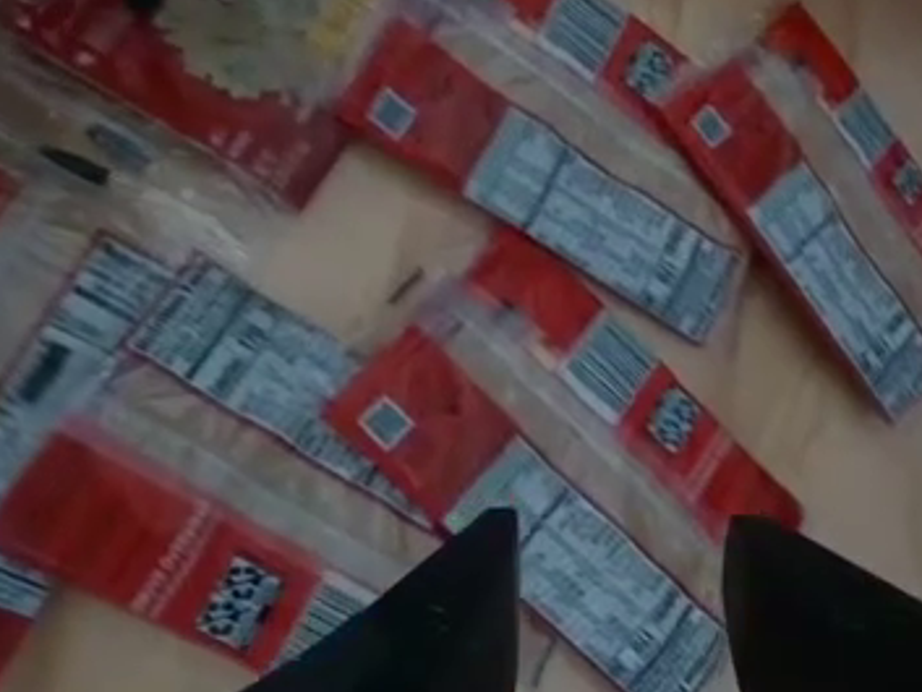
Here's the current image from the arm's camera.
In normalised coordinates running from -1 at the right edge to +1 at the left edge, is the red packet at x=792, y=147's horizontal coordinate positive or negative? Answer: negative
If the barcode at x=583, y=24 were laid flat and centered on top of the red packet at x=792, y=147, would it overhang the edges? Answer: no
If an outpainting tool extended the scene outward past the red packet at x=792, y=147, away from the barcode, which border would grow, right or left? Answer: right
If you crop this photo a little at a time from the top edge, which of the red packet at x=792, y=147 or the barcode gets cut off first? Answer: the barcode
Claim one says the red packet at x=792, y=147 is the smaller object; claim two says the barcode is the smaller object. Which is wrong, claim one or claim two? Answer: claim one
